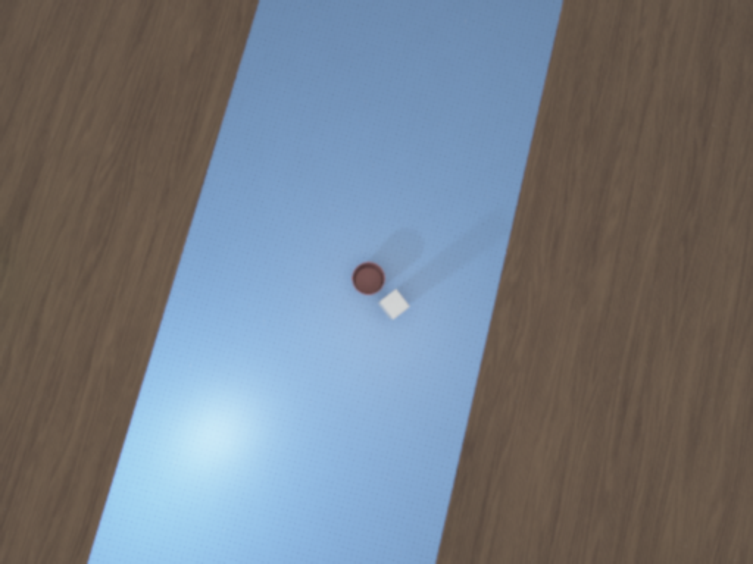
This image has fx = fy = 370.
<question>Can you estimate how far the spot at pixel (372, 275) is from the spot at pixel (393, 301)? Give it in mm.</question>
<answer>136 mm</answer>
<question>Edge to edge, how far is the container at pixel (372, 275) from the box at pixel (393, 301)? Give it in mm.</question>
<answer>17 mm</answer>
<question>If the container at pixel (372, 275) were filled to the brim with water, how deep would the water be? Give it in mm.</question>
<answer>51 mm</answer>
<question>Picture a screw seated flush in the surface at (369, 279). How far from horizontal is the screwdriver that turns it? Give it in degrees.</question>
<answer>89°</answer>
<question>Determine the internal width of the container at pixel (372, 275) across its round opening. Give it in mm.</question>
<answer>62 mm</answer>
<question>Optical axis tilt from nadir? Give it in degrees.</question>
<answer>5°</answer>
